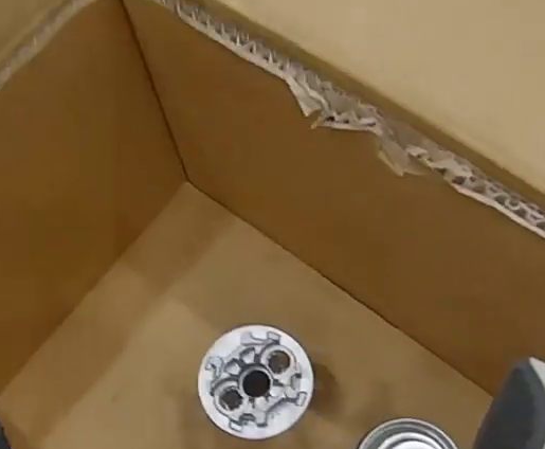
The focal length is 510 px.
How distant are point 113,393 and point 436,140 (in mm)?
236

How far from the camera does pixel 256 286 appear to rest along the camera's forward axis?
0.331 meters

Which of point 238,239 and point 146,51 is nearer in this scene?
point 146,51

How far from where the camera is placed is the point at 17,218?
25.5cm

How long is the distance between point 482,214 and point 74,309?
0.846ft

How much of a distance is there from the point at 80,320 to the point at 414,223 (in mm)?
223

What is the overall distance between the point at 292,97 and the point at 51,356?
0.225m

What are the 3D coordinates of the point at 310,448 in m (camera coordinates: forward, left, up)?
(0.281, -0.020, -0.133)

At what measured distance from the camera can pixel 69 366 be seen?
31.2cm

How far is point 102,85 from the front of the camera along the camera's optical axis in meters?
0.262

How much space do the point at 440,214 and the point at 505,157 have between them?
32mm

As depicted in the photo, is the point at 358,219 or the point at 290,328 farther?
the point at 290,328

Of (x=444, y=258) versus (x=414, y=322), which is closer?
(x=444, y=258)

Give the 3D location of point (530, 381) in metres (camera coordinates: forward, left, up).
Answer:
(0.088, -0.046, -0.029)

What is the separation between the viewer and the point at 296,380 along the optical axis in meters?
0.248

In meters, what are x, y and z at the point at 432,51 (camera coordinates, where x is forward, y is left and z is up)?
(0.197, -0.055, 0.059)

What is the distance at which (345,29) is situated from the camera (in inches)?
8.12

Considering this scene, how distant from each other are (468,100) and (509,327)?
0.338ft

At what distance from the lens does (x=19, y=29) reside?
22.3 centimetres

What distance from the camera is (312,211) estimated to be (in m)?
0.273

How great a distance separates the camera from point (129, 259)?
13.53 inches
